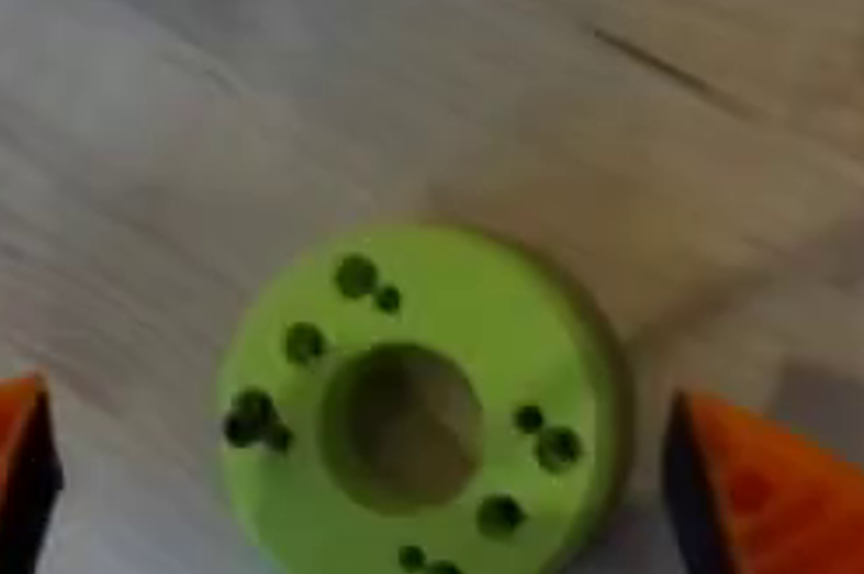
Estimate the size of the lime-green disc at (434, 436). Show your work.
Real size ≈ 8.6 cm
Opposite edges: (279, 281), (561, 563)
Size in pixels = sqrt((561 - 279)^2 + (563 - 281)^2) = 399 px
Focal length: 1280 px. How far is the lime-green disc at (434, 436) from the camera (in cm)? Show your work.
Depth = focal length * real size / size in pixels = 1280 * 8.6 / 399 = 27.6 cm
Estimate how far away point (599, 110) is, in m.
0.274
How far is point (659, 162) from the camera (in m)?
0.270
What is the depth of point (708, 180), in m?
0.266
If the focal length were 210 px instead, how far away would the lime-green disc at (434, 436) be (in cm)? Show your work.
Depth = focal length * real size / size in pixels = 210 * 8.6 / 399 = 4.5 cm
